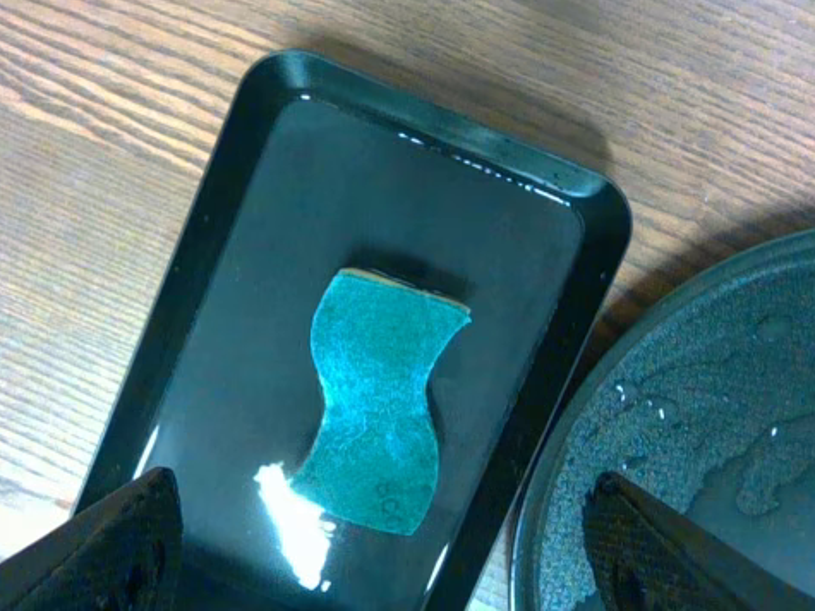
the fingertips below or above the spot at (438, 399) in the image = Below.
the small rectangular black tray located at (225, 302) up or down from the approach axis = Down.
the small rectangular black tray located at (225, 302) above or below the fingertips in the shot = Above.
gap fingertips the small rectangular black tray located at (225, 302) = 9 inches.
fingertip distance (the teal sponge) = 7 inches.
